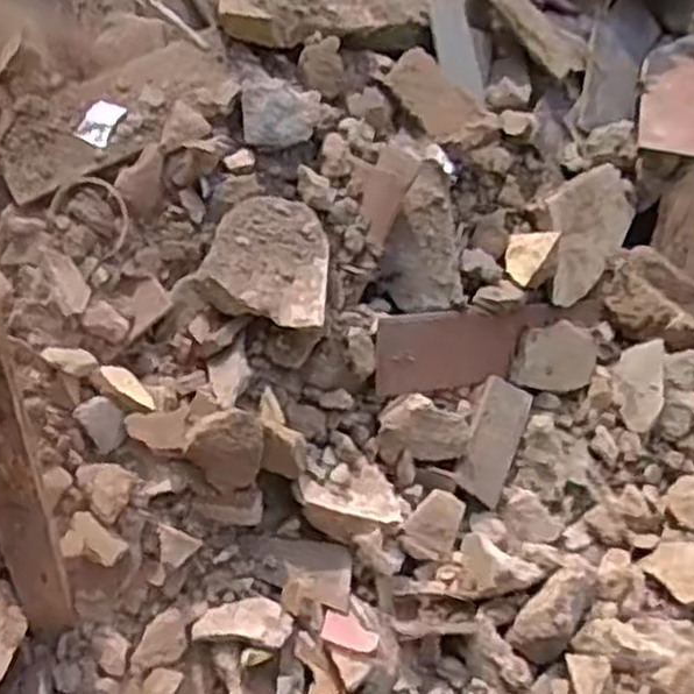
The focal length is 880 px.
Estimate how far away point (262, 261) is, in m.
1.14
